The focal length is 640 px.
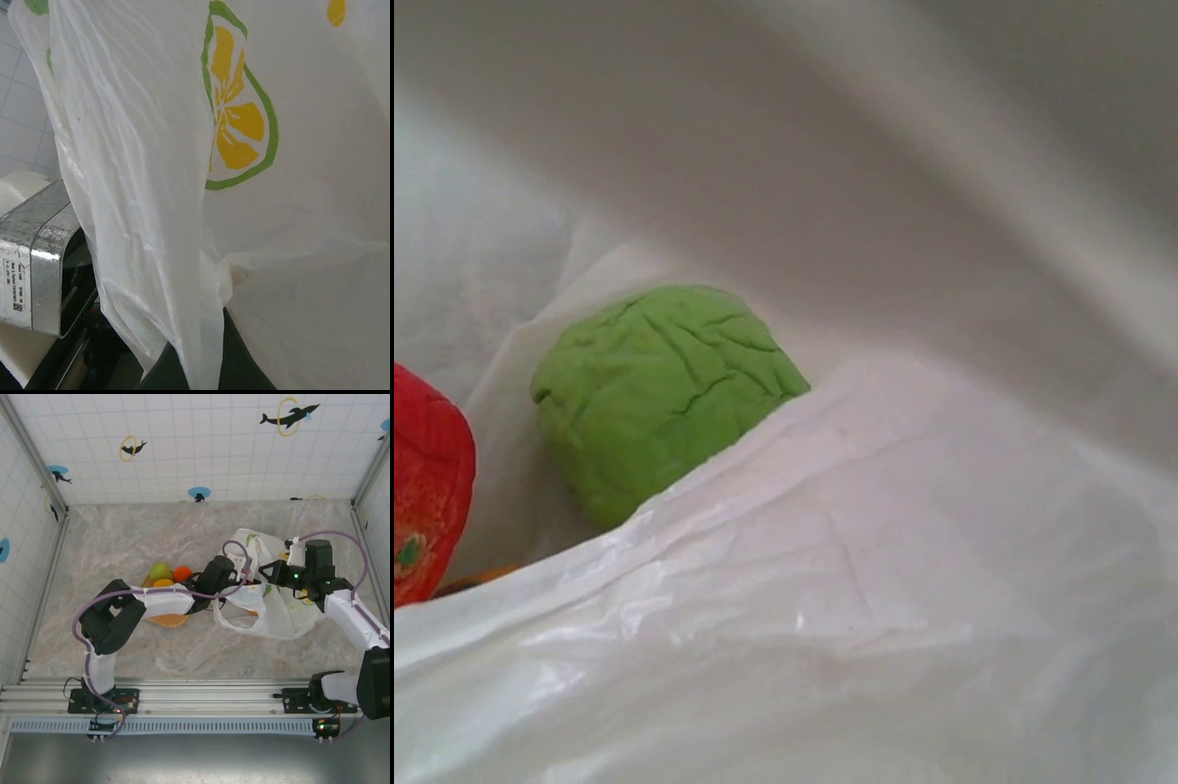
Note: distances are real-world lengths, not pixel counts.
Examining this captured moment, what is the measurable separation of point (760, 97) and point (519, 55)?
115mm

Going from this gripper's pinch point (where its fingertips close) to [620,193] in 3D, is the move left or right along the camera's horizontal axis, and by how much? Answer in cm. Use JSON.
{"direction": "left", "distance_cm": 6.3}

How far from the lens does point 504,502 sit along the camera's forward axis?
6.72 inches

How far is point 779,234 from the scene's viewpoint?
277 mm

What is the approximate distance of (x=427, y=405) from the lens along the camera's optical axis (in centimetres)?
12.8

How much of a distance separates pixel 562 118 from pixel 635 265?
6.0 centimetres

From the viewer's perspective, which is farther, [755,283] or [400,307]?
[755,283]

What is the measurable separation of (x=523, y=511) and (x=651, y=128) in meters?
0.16

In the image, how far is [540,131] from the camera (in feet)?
0.73

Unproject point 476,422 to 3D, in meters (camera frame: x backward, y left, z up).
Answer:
(-0.174, 0.084, -0.008)

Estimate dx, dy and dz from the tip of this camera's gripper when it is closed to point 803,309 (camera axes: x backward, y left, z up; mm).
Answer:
(-174, -4, 68)

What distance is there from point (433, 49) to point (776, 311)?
145 mm

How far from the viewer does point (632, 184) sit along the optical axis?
238 mm

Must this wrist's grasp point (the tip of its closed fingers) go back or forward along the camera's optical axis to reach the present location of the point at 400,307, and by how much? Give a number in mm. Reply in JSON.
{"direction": "forward", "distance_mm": 78}

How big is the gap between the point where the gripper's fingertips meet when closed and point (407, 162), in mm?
179

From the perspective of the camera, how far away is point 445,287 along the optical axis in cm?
18.2

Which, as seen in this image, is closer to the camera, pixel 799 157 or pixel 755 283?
pixel 755 283

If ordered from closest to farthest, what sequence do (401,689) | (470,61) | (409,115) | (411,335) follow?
1. (401,689)
2. (411,335)
3. (409,115)
4. (470,61)

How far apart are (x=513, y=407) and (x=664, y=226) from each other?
0.307 feet

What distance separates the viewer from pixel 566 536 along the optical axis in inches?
6.93

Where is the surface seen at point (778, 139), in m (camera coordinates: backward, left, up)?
(-0.301, 0.003, 0.119)

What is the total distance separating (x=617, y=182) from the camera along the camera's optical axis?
23.3 centimetres

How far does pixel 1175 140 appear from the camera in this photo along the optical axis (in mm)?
361

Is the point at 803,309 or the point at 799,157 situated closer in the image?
the point at 803,309

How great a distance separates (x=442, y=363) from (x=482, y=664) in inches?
4.21

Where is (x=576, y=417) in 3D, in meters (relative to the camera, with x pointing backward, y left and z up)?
(-0.164, 0.054, -0.006)

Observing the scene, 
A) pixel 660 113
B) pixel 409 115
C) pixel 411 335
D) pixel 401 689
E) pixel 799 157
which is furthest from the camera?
pixel 799 157
